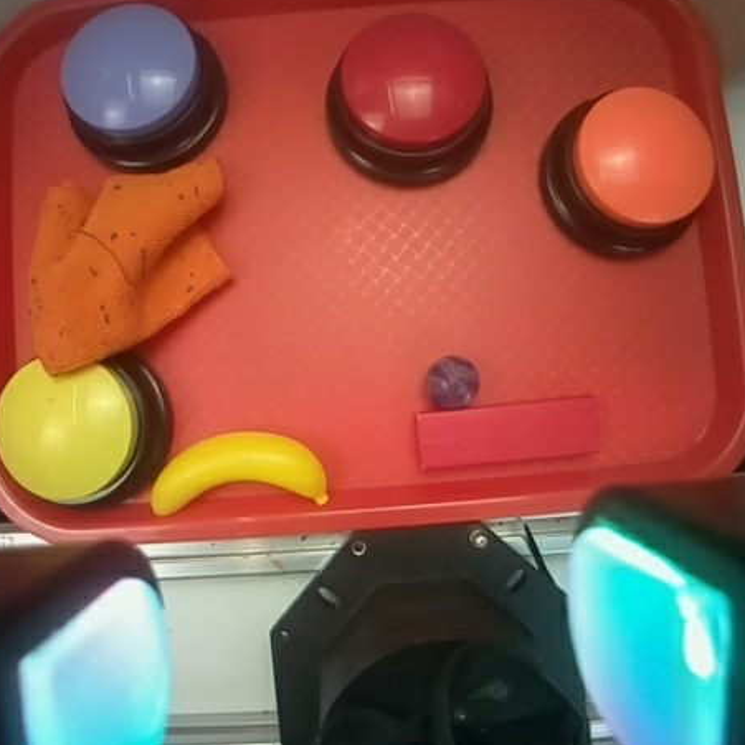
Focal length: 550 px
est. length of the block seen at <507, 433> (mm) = 94
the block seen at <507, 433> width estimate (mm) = 29
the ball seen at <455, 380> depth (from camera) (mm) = 268
